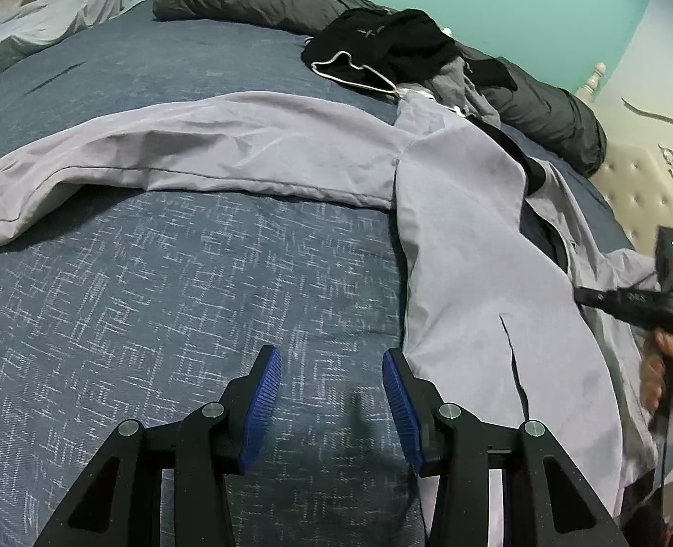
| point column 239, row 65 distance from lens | 39.2 cm |
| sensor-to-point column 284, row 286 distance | 19.1 cm |
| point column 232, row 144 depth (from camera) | 22.0 cm |
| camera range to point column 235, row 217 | 20.7 cm |
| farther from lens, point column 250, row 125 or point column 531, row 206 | Point column 531, row 206 |
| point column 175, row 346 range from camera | 14.2 cm |
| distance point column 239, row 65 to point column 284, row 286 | 43.4 cm |
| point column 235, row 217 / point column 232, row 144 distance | 6.9 cm |
